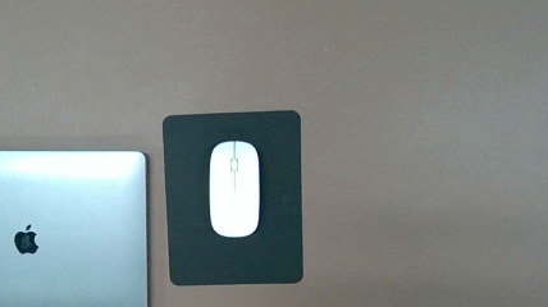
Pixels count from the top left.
Prompt: Tell me the width of the mouse near (234, 157) in the real world.
Response: Roughly 5.9 cm.

Prompt: In the real world, how long is the mouse near (234, 157)?
Response: About 11.3 cm, I think.

Prompt: How far is the mouse near (234, 157) from where the picture was taken?
Response: 58.0 cm, roughly.

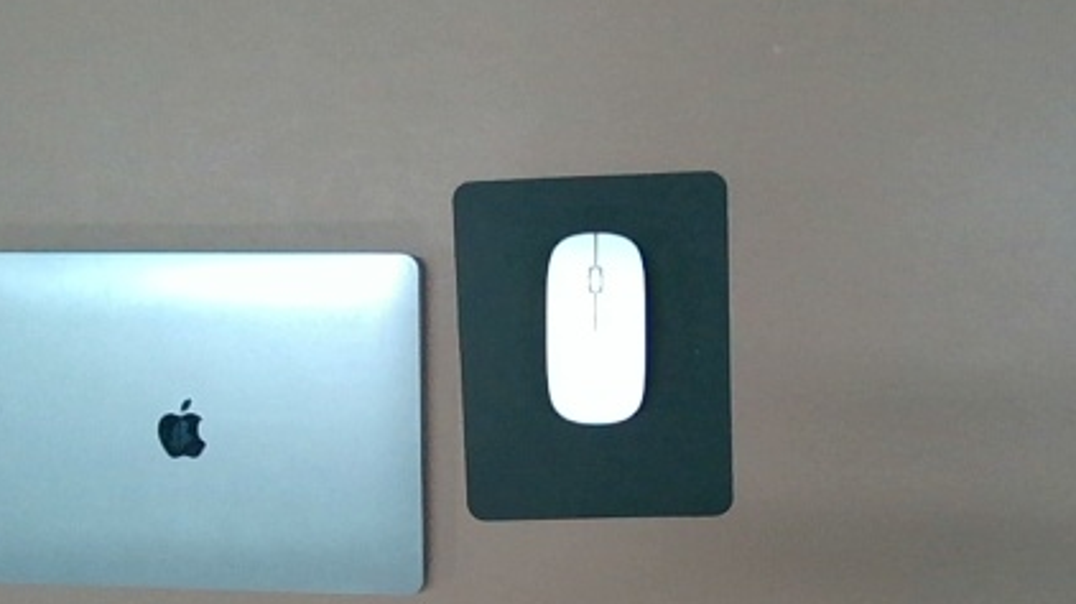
Prompt: How far is the mouse near (597, 276) from where the picture was taken?
Response: 58.1 cm, roughly.

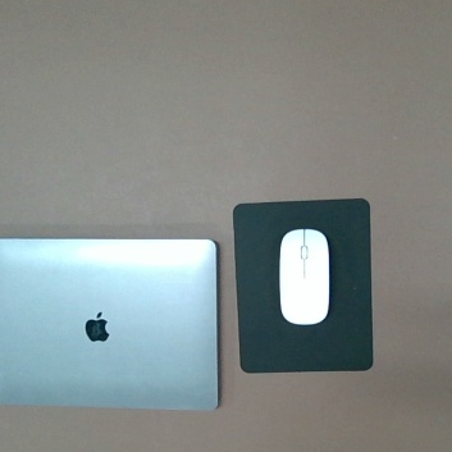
Prompt: How far is the silver laptop near (96, 323) from where the picture was taken?
Response: 61.6 cm, roughly.

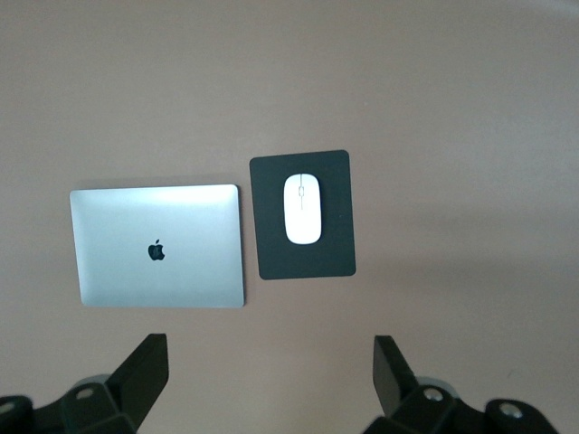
Prompt: How far is the silver laptop near (156, 246) from where the picture was taken?
Response: 60.8 cm, roughly.

